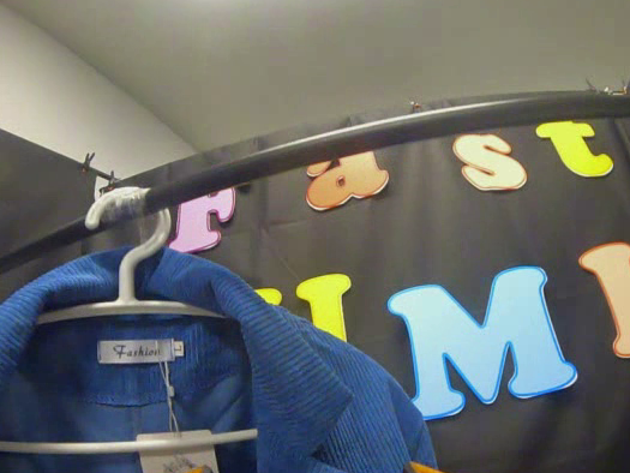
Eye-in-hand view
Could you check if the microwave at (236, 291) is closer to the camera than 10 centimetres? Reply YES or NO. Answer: microwave not visible
Is the spot at pixel (376, 59) less than 100 centimetres out from the lens? Reply YES or NO. Answer: NO
Give the pixel coordinates of the jacket. Answer: (307, 455)
